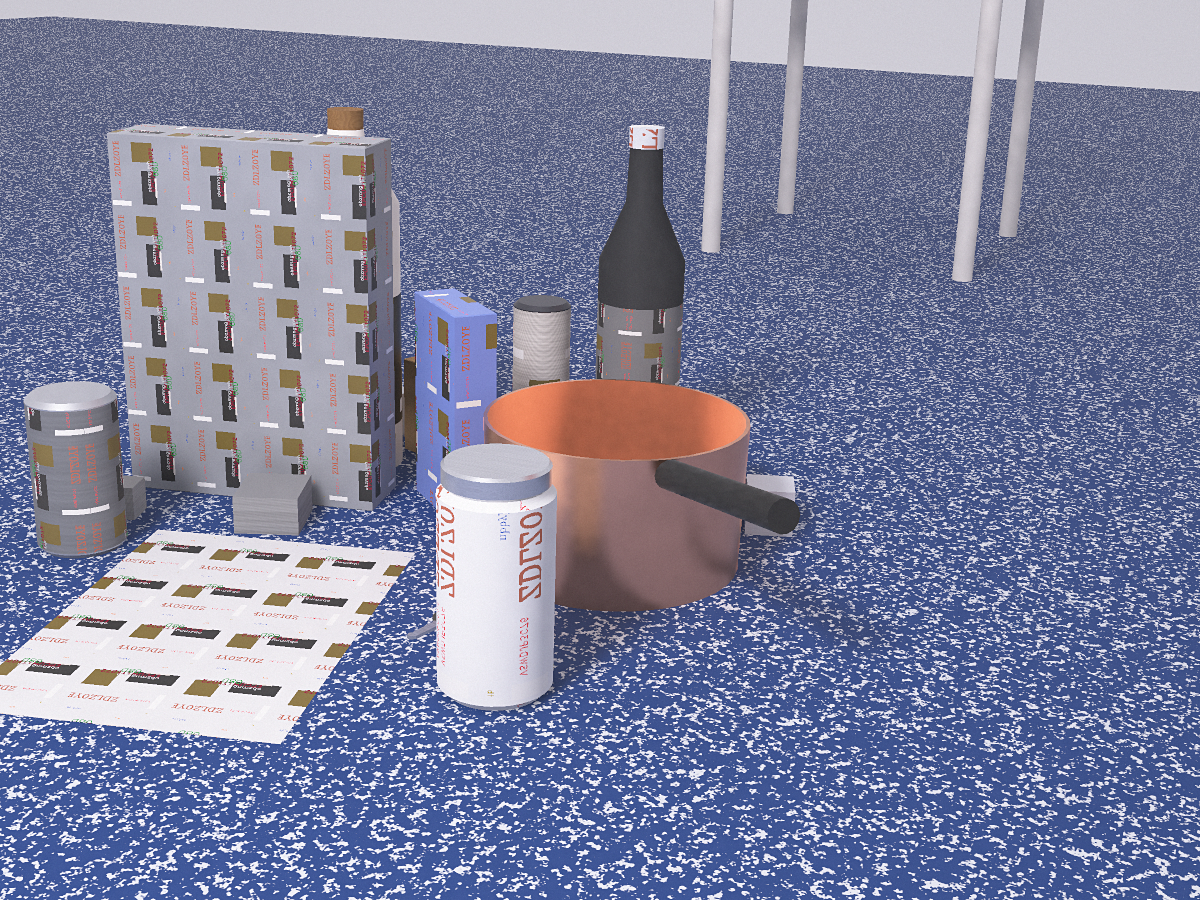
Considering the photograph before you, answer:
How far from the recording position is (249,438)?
126.3 cm

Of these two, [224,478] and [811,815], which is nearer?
[811,815]

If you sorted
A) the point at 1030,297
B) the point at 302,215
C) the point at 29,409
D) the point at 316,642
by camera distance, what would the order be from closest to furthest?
the point at 316,642 → the point at 29,409 → the point at 302,215 → the point at 1030,297

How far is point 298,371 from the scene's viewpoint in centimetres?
123.4

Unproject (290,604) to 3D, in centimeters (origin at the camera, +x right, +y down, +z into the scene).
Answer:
(-22.0, 11.0, 108.7)

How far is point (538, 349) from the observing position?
1397mm

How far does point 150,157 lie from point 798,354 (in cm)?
82.1

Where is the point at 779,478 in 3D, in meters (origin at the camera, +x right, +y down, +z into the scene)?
(0.147, 0.023, 1.254)

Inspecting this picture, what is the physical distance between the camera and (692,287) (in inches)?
81.82

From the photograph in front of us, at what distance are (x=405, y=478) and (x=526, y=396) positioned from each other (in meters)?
0.183

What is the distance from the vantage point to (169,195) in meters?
1.209

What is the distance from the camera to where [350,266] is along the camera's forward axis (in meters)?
1.197

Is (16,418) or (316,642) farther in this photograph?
(16,418)

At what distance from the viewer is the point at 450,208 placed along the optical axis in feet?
8.497

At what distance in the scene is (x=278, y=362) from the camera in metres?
1.235

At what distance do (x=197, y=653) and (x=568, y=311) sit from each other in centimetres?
52.7

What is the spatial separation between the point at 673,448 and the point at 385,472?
0.245m
